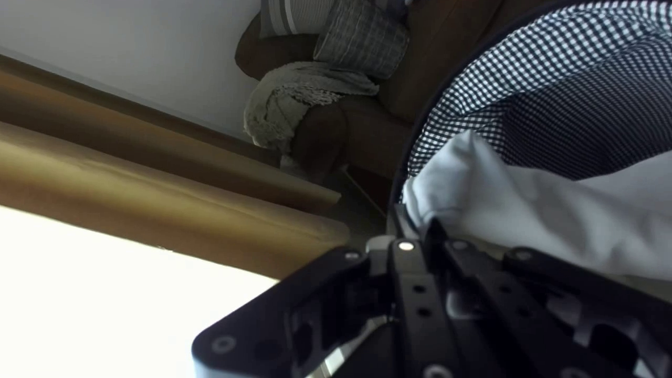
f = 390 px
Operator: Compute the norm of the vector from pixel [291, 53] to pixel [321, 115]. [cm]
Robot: 49.8 cm
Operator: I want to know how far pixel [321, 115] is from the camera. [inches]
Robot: 52.7 in
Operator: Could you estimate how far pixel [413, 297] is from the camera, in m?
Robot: 0.094 m
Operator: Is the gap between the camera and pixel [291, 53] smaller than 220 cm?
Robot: Yep
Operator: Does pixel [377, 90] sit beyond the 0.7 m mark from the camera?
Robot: Yep
